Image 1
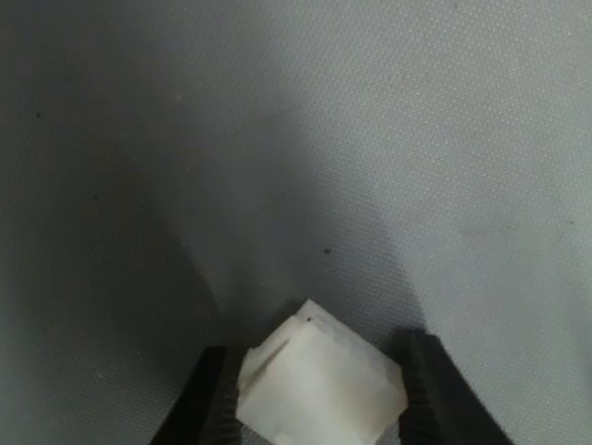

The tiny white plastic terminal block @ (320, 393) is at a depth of 11.2cm.
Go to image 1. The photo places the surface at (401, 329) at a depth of 12.2cm.
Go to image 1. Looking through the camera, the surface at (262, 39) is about 10.7cm away.
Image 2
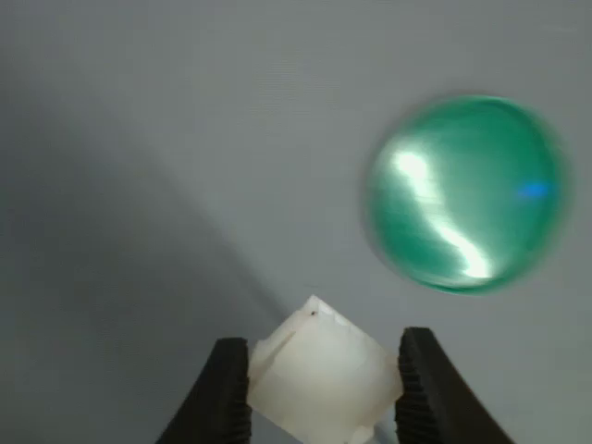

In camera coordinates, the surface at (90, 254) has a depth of 23.5cm.
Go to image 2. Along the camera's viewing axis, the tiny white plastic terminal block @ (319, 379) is 11.6cm out.
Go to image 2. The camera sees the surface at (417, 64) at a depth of 24.9cm.
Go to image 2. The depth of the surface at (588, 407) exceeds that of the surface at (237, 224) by 3.9cm.
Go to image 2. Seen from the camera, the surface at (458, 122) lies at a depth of 25.3cm.
